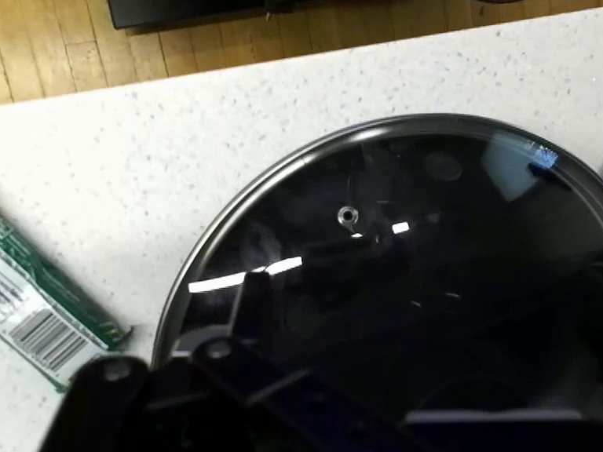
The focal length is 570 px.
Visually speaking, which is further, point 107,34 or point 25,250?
point 107,34

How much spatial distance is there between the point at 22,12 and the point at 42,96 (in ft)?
0.51

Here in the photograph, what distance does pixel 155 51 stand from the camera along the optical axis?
113.0 centimetres

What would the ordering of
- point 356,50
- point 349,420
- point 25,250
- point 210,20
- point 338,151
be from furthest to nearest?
point 210,20 > point 356,50 > point 25,250 > point 338,151 > point 349,420

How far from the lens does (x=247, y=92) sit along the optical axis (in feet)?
1.05

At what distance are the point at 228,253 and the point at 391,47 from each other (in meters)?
0.15

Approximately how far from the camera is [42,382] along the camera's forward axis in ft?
1.10

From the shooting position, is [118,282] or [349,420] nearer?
[349,420]

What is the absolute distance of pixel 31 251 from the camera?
1.009 feet

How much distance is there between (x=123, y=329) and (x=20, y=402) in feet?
0.24

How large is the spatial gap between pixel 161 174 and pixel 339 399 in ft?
0.83

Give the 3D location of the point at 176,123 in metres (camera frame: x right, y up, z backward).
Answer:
(-0.069, 0.056, -0.318)

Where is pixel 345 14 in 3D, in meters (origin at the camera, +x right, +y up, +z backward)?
(0.089, 0.430, -1.163)

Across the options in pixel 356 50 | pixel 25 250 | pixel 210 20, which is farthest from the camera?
pixel 210 20

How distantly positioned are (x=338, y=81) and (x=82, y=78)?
931 millimetres

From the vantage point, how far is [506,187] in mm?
302

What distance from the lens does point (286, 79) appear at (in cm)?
32.3

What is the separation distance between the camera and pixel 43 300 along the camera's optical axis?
30.2 centimetres

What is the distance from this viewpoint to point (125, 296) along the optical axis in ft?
1.09

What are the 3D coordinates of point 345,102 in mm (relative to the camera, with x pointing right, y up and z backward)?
(25, 71, -330)

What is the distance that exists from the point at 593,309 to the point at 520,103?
22.5 centimetres

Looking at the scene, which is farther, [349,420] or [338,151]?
[338,151]

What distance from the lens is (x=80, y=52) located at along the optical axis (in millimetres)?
1112
